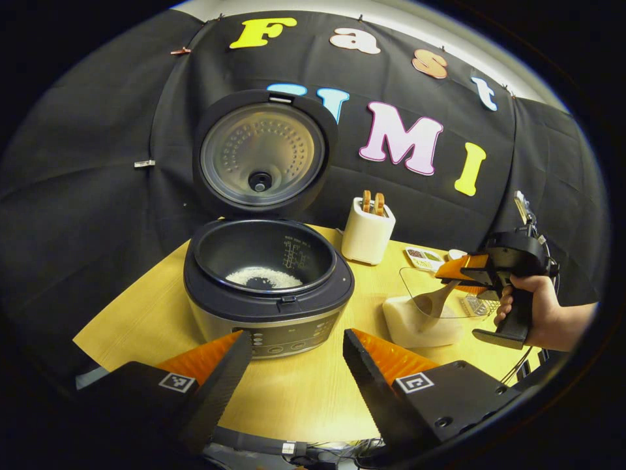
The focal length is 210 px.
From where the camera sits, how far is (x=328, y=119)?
0.909 feet

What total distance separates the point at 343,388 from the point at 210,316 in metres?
0.226

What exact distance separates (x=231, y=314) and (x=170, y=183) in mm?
857

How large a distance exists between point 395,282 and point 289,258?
32.5cm

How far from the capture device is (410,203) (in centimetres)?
80.2

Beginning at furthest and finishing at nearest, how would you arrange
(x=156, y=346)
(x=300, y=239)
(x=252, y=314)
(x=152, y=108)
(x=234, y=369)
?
(x=152, y=108)
(x=300, y=239)
(x=156, y=346)
(x=252, y=314)
(x=234, y=369)

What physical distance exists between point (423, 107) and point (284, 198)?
80.7 centimetres

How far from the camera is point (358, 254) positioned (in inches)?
23.21

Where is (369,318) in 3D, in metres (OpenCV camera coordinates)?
(0.120, 0.197, 0.393)

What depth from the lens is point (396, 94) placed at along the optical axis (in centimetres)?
63.0

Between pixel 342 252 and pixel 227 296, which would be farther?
pixel 342 252

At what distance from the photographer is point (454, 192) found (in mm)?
773

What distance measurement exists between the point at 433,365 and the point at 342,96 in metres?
0.909

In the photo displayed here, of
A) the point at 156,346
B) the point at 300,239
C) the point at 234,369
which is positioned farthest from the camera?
the point at 300,239

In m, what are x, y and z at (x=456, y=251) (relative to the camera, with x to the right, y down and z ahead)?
(0.646, 0.079, 0.770)

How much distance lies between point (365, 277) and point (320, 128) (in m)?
0.427

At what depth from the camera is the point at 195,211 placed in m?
0.820

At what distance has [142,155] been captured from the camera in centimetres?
59.3

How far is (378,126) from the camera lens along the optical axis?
27.39 inches

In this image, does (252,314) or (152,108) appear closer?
(252,314)

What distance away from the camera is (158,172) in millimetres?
689

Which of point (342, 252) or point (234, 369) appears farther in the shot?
point (342, 252)

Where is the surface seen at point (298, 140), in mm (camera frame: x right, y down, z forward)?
(-22, -176, 310)
